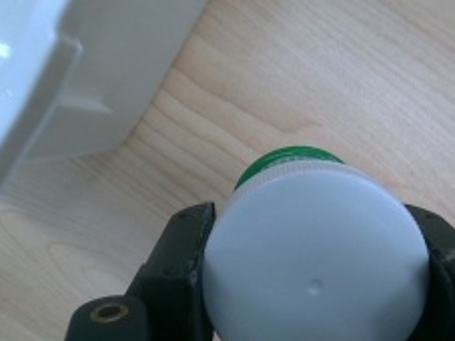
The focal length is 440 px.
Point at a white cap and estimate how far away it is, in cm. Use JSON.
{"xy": [317, 251], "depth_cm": 7.8}
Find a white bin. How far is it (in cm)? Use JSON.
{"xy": [17, 101], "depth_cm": 8.7}
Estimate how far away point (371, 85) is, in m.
0.21
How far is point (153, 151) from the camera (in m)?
0.21
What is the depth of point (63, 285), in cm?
22.4
